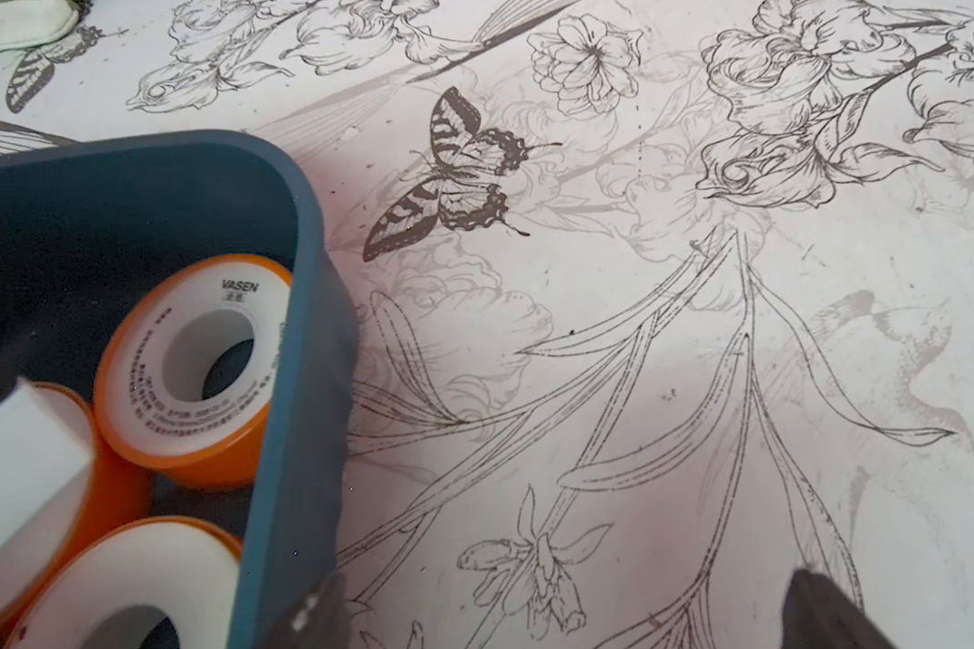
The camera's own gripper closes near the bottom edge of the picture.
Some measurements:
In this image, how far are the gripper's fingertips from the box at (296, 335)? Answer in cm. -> about 10.0 centimeters
